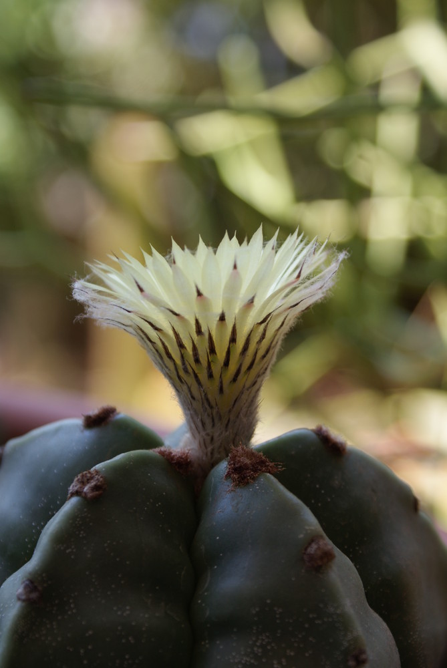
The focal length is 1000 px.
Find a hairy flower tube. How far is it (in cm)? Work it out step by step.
Pixel: (212, 324)
Endpoints: (158, 366), (326, 244)
Apparent size = sqrt((326 - 158)^2 + (366 - 244)^2) = 208 px
Actual size ≈ 3.0 cm
Depth = focal length * actual size / apparent size = 1000 * 3.0 / 208 = 14.4 cm
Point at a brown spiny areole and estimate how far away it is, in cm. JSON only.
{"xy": [247, 465], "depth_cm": 14.0}
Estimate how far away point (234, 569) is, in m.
0.135
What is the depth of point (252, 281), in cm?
14.2
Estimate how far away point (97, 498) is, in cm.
13.7
